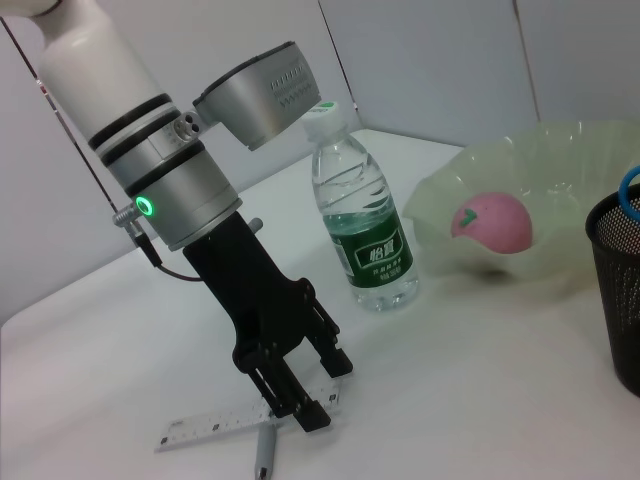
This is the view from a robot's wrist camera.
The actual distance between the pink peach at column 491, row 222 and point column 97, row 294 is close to 21 inches.
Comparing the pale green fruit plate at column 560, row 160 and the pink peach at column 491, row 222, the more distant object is the pale green fruit plate.
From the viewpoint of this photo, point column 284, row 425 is 18 inches away.
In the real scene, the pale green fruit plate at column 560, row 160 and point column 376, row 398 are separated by 12 inches, point to point.
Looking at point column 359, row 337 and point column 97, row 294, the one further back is point column 97, row 294.
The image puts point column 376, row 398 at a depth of 17 inches.
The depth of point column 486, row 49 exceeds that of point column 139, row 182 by 12 inches.
